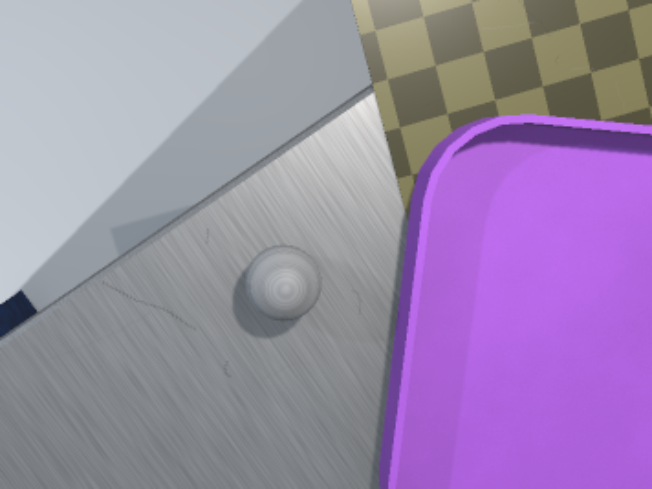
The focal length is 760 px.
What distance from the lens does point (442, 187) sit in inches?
11.20

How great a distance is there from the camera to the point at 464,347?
0.963 ft

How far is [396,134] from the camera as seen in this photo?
283 millimetres

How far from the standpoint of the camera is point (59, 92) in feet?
3.69

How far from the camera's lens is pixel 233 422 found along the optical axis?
0.29m

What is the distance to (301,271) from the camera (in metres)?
0.26

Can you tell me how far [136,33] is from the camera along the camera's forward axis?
1.13m
